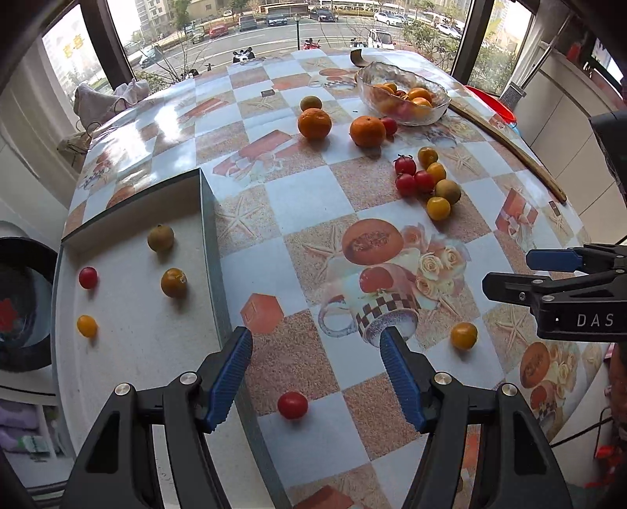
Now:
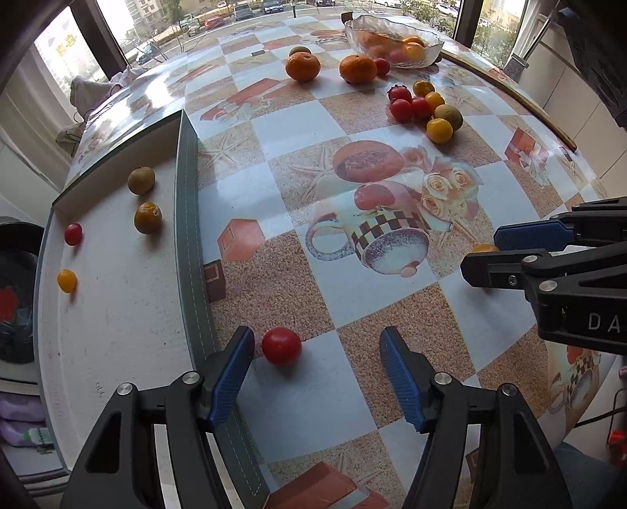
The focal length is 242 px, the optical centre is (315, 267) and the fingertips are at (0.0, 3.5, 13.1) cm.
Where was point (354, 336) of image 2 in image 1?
[355, 396]
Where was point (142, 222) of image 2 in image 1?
[169, 287]
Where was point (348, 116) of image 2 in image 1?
[357, 189]
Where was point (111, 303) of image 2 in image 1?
[140, 356]
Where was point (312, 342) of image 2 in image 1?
[322, 400]
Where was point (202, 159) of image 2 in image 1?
[219, 224]
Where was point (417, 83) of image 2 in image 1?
[422, 151]
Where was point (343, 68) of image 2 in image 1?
[353, 130]
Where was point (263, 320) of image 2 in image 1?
[284, 383]
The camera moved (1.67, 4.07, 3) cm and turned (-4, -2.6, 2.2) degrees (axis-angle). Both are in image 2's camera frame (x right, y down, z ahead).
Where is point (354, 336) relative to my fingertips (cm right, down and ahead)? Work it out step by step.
In image 1: (355, 396)
Lens distortion: too large to triangulate
Depth: about 12.3 cm
Right of the camera: about 2.1 cm
Down from the camera: about 3.6 cm
Offset = (right, down, depth) - fingertips = (2.1, 3.6, 12.3) - (0.0, 3.5, 13.1) = (2.1, 0.1, -0.8) cm
Is that point where the fingertips would close? maybe
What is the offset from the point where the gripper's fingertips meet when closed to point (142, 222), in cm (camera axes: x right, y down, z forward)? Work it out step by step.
In image 1: (169, 287)
Lens distortion: too large to triangulate
Depth: about 13.3 cm
Right of the camera: about -11.9 cm
Down from the camera: about -3.1 cm
Offset = (right, down, depth) - fingertips = (-11.9, -3.1, 13.3) - (0.0, 3.5, 13.1) = (-11.9, -6.6, 0.2) cm
Is that point where the fingertips would close? no
